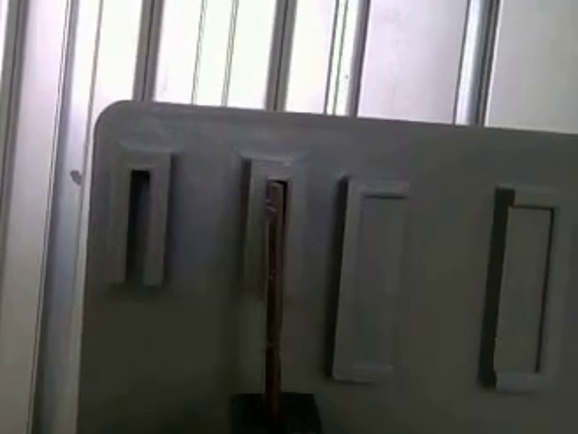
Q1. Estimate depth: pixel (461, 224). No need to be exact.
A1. About 0.21 meters

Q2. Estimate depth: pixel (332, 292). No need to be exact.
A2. About 0.20 meters

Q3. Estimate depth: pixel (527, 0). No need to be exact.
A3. About 0.22 meters

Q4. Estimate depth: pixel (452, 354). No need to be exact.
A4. About 0.21 meters

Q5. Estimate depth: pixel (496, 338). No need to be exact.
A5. About 0.21 meters

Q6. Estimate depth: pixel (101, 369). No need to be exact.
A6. About 0.20 meters

